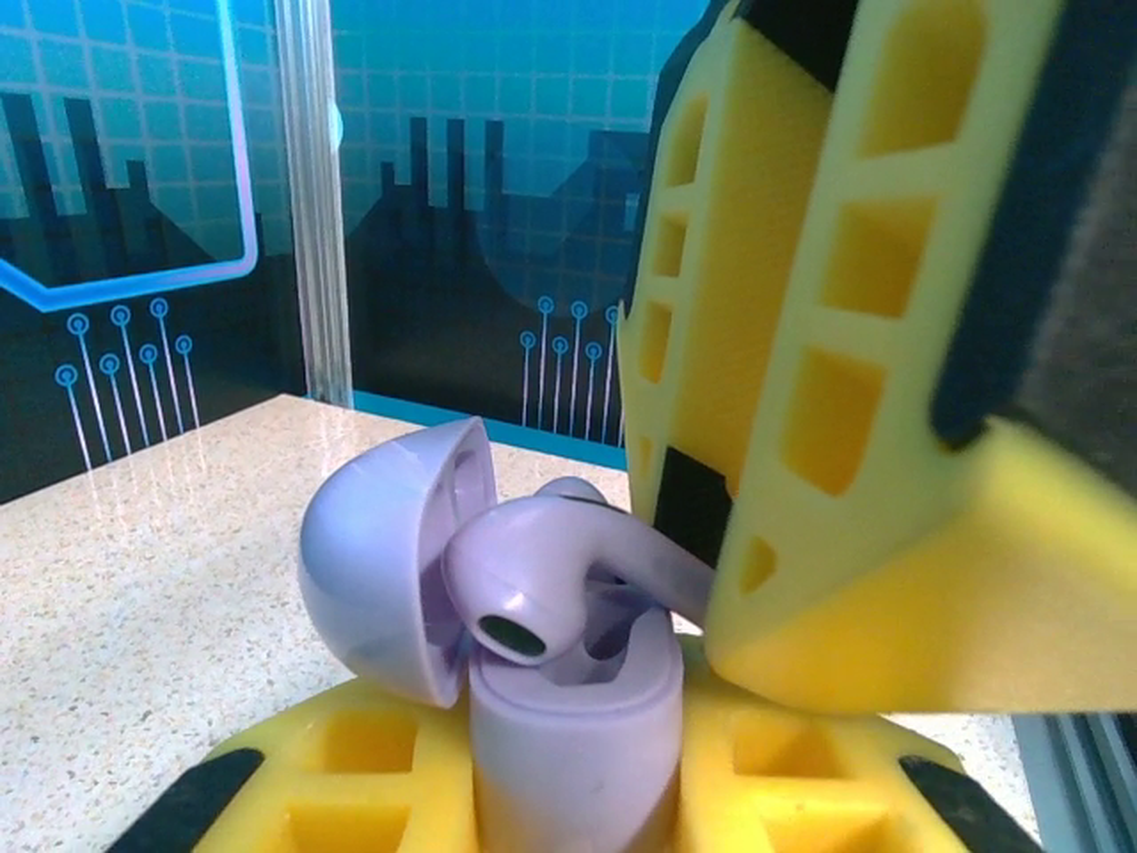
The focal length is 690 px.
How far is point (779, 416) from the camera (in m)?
0.056
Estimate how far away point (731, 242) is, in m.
0.073
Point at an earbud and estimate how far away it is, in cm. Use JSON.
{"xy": [519, 560], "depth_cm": 6.4}
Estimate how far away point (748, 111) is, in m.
0.071
